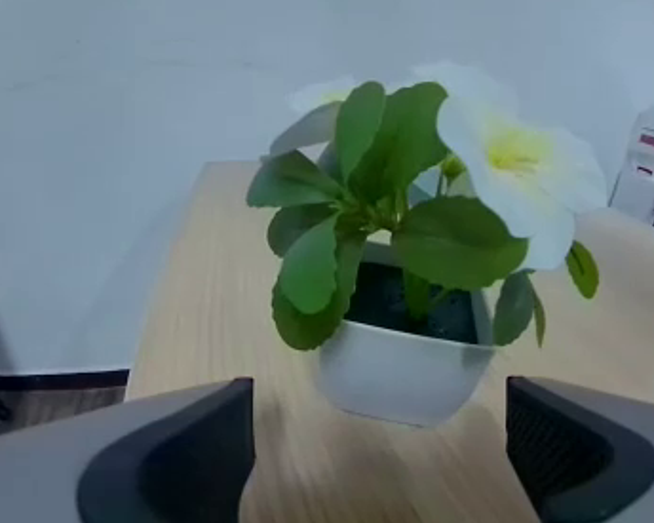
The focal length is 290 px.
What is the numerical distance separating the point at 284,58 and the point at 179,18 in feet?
0.81

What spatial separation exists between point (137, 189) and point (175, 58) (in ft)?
1.00

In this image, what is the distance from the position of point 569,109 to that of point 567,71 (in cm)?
16.8

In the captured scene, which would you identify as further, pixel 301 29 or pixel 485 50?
pixel 485 50

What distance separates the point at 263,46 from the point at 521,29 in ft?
2.76

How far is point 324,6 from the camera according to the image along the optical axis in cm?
52.8

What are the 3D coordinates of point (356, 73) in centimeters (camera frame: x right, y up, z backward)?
(5.9, 46.6, -62.8)

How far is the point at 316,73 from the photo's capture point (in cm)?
60.6

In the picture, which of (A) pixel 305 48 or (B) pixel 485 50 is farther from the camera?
(B) pixel 485 50

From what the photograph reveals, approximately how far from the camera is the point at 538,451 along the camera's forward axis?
5.4 centimetres

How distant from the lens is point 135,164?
0.60m

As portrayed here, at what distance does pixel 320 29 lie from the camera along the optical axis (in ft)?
1.82

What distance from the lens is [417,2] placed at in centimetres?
55.9

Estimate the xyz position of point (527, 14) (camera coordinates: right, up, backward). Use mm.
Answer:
(635, 840, -617)

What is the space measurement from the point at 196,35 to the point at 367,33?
39.5 centimetres

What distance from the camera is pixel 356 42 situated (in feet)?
1.93

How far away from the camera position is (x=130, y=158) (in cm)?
58.8

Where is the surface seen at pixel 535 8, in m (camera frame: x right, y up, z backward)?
(0.673, 0.879, -0.610)

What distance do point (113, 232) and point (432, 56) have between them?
94.9 cm

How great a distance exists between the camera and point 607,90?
2.836ft
